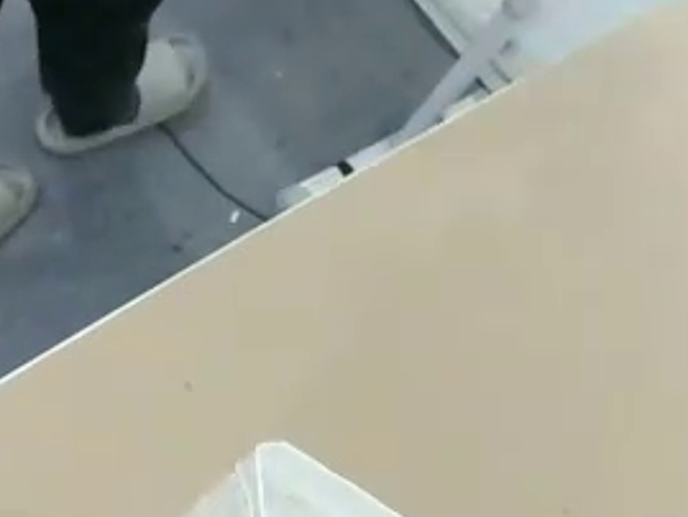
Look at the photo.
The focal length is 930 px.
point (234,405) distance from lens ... 42.0 cm.
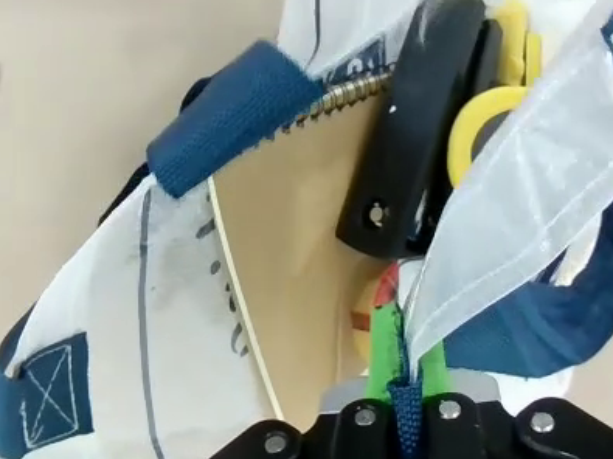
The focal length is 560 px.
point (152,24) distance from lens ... 27.6 cm.
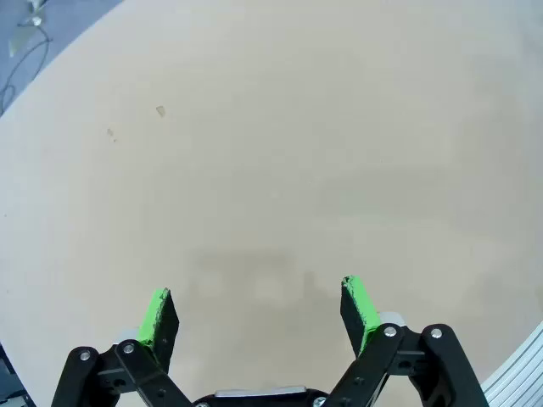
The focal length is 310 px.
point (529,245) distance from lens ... 23.1 cm.
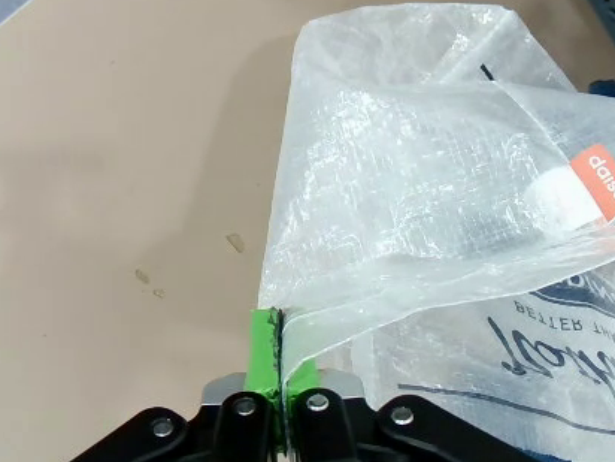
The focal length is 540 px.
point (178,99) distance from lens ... 30.0 cm.
